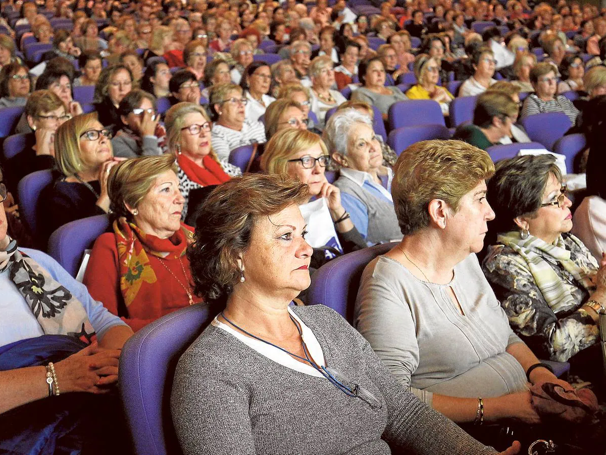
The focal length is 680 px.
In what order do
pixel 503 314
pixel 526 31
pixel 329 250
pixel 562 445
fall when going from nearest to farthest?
pixel 562 445, pixel 503 314, pixel 329 250, pixel 526 31

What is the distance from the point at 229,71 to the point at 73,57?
2102mm

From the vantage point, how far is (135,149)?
147 inches

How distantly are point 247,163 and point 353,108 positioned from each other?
0.61 metres

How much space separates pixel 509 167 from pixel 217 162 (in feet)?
5.54

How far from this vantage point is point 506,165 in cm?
209

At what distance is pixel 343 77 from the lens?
663cm

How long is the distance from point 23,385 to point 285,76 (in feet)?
15.3

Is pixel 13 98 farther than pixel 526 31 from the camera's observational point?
No

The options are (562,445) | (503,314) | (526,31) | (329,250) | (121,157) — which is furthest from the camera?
(526,31)

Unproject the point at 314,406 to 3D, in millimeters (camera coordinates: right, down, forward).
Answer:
(23, 359, 1364)

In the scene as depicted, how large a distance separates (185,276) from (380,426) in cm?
94

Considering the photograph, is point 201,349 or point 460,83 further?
point 460,83

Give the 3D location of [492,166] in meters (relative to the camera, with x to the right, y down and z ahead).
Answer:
(0.49, -0.16, 1.77)

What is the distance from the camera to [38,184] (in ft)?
9.22

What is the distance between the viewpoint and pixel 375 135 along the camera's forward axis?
3.27 meters

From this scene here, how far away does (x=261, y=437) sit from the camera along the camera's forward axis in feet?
4.31

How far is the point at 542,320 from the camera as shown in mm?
1914

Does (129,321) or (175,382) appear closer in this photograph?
(175,382)

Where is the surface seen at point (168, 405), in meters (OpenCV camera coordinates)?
(-0.26, 0.35, 1.33)

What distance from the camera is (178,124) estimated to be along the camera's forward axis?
10.6ft

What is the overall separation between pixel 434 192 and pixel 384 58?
17.0 ft

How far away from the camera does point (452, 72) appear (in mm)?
7362
